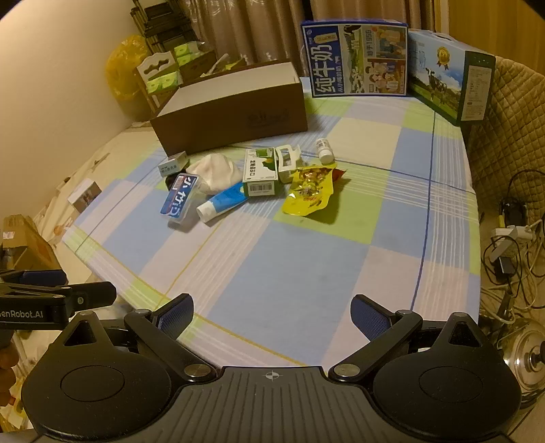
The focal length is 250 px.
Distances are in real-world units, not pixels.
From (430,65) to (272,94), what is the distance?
0.421 m

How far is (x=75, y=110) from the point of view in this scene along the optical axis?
121.9 cm

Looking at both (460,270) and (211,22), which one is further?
(211,22)

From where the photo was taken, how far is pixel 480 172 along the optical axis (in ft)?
1.912

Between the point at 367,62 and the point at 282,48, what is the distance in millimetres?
1250

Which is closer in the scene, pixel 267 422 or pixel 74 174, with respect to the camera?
pixel 267 422

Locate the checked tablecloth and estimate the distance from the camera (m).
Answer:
[307, 256], 0.329 m

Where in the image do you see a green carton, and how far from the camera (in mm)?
(260, 172), 400 mm

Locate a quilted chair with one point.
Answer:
(511, 136)

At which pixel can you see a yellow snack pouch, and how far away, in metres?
(310, 193), 0.372 metres

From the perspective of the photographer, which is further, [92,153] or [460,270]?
[92,153]

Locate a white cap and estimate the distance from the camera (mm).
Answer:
(206,212), 385 mm

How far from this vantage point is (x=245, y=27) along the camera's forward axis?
4.364 feet

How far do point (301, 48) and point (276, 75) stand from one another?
3.864ft

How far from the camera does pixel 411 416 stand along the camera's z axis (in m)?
0.037

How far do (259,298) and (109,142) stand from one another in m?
1.898

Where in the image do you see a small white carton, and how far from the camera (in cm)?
(173, 164), 43.0 cm

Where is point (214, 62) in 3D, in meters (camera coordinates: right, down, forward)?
(-0.375, -1.131, 1.364)

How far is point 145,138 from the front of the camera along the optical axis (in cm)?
139.7

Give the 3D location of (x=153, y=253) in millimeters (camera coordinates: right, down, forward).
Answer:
(-190, 30, 381)

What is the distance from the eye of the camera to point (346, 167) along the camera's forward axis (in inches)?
16.82

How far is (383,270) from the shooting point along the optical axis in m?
0.293

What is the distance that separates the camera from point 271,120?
50.1 centimetres
